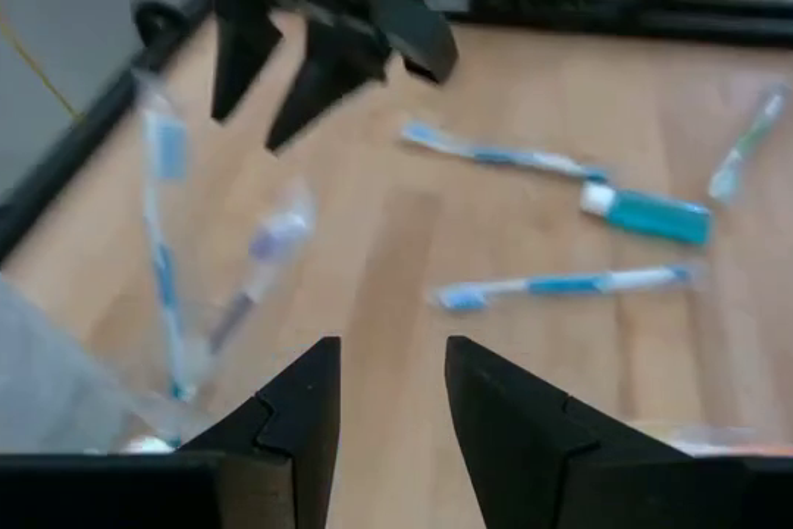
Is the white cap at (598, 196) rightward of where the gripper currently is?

yes

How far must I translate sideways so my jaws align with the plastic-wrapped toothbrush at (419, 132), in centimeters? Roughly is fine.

6 right

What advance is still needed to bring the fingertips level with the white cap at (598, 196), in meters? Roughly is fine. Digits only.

0.28

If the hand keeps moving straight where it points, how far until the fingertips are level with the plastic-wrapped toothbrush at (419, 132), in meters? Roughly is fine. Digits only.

0.38

